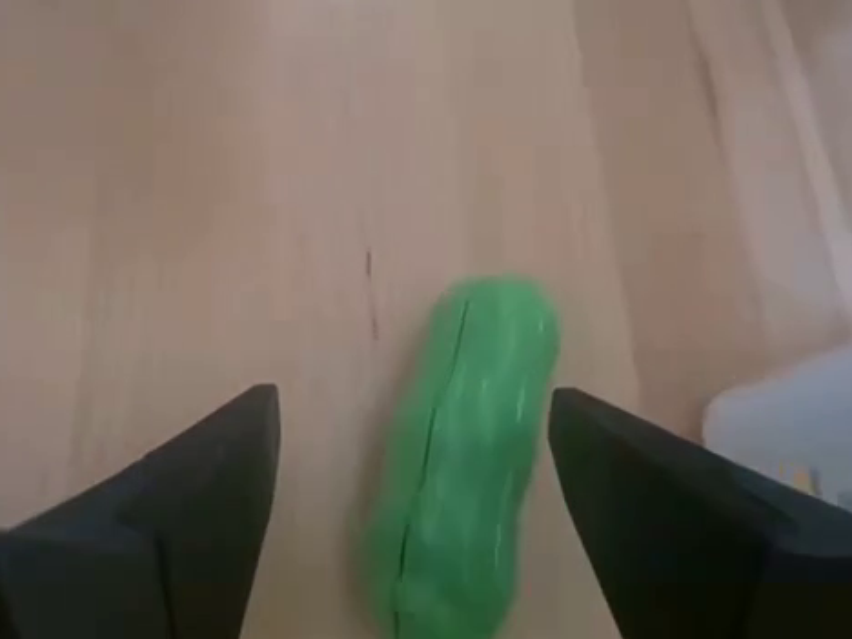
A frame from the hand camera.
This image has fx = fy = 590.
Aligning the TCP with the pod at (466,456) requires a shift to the right.
